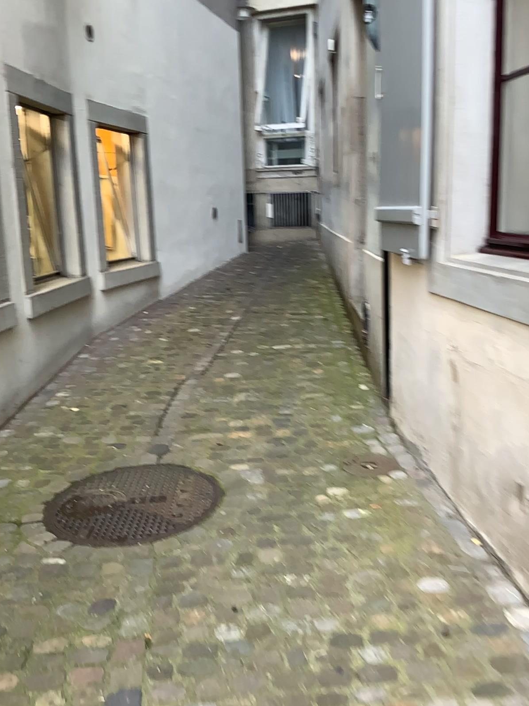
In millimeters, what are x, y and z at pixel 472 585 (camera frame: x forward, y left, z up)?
(2307, -677, -756)

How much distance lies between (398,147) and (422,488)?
1.47 meters

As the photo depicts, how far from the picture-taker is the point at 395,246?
10.4 feet

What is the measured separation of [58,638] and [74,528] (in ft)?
2.21

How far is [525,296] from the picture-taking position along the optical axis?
2.10 meters

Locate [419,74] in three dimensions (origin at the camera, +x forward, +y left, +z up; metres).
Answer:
(2.83, -0.63, 1.13)

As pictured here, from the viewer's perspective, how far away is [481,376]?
249 centimetres

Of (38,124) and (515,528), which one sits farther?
(38,124)

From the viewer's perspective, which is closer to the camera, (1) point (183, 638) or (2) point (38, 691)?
(2) point (38, 691)

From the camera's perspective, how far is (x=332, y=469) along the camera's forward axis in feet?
10.6

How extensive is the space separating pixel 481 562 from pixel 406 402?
1.17m

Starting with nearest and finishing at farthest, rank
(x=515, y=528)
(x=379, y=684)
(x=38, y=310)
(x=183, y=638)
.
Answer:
(x=379, y=684)
(x=183, y=638)
(x=515, y=528)
(x=38, y=310)

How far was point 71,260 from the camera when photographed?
16.2ft

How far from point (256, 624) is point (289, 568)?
313mm

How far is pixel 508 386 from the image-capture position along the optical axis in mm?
2263

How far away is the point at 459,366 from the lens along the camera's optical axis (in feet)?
8.90

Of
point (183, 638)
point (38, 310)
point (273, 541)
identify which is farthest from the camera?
point (38, 310)

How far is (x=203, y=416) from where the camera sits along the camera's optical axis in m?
4.00

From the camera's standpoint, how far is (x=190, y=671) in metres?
2.00

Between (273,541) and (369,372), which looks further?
(369,372)

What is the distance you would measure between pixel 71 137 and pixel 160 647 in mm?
3794

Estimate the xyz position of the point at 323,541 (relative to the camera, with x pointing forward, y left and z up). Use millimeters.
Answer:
(2616, -216, -695)

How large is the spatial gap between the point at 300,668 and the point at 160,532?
934 mm
